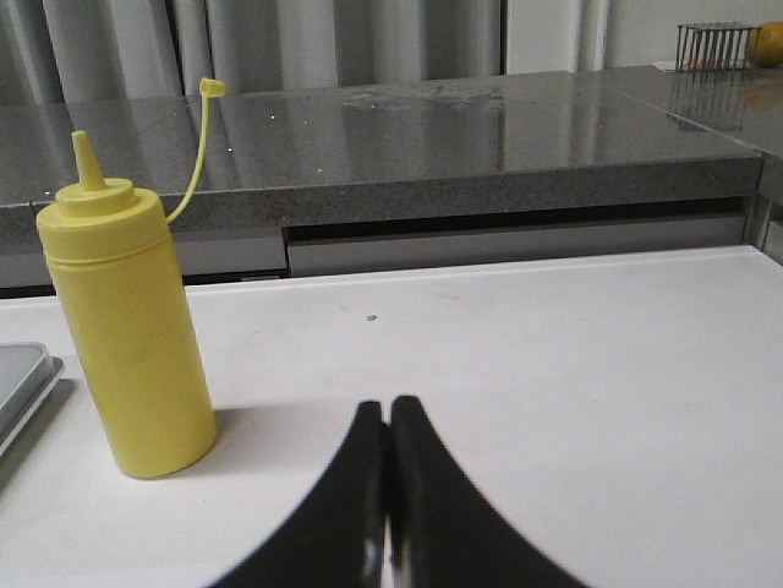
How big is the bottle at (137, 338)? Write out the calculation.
Real size ~ 20.1 cm
Opposite edges: (73, 133), (178, 469)
Size in pixels = sqrt((178 - 73)**2 + (469 - 133)**2) = 352 px
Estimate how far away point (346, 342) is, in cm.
49.5
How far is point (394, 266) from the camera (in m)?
0.617
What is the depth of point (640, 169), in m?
0.564
